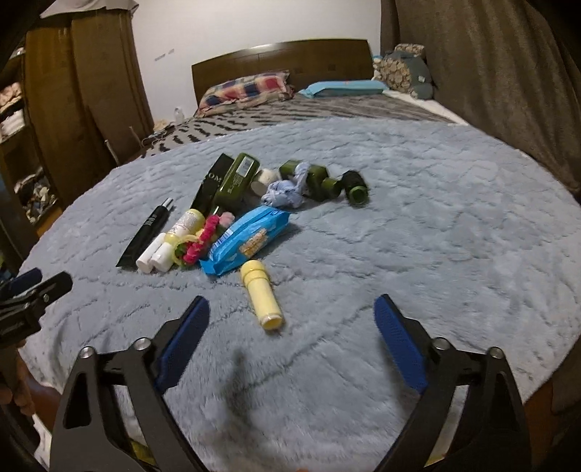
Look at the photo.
The yellow bottle seen at (263, 300): how wide (mm)? No need to be exact. Reply in plain English.

Close to 17mm.

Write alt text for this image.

Assorted small items lie on a grey quilted cover in a bedroom, with dark gripper jaws in the foreground.

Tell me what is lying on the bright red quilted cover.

The quilted cover is grey, not red; assorted small items lie on it.

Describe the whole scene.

A bedroom is seen from a gripper camera, with a grey quilted cover spread in front of a bed with a dark headboard. A group of small items, including dark and pale tubes, a blue packet and a crumpled cloth, lies on the cover. Brown curtains hang on the right, and dark gripper jaws show at the bottom edge.

